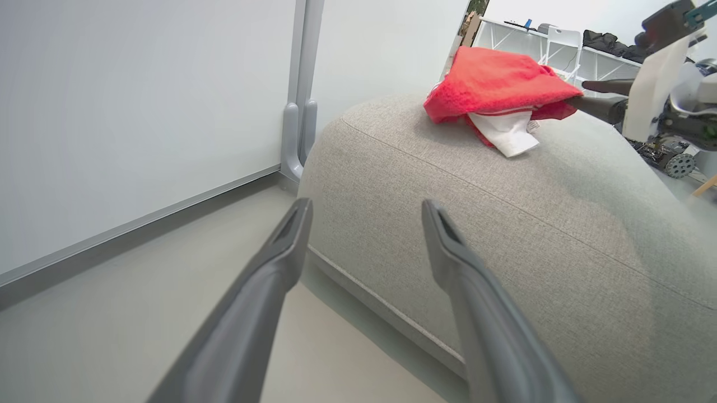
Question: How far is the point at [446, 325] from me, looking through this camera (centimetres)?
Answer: The point at [446, 325] sits about 34.8 cm away.

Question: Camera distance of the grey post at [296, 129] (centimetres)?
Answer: Maybe 67.5 cm.

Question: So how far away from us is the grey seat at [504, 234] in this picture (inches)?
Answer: About 11.3 in.

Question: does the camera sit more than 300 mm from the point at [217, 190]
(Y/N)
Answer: Y

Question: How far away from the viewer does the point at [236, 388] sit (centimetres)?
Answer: Its depth is about 5.2 cm.

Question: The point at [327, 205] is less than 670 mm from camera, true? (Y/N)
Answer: Y

